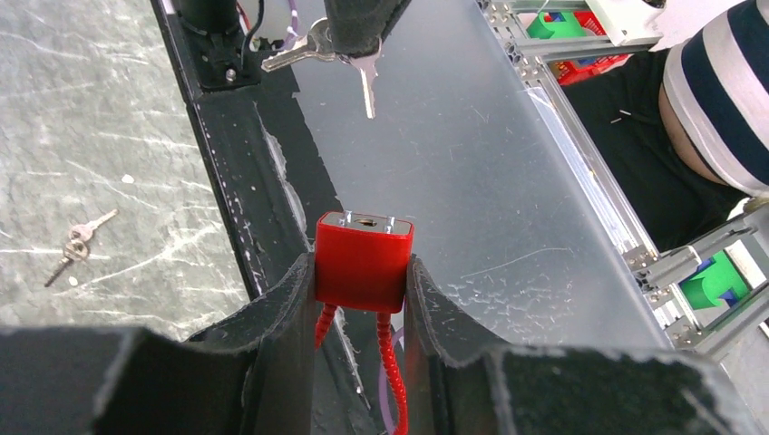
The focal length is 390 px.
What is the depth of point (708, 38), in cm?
69.3
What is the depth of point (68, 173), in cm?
37.0
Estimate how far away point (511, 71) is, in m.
0.657
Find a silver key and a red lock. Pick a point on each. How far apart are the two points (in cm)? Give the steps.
Silver key: pixel (313, 47), depth ≈ 14.1 cm
Red lock: pixel (361, 240), depth ≈ 13.0 cm
Offset in the image plane ≈ 7.2 cm
Depth offset = 14.1 − 13.0 = 1.1 cm
Total distance = √(offset in the image plane² + depth offset²) = √(7.2² + 1.1²) = 7.3 cm
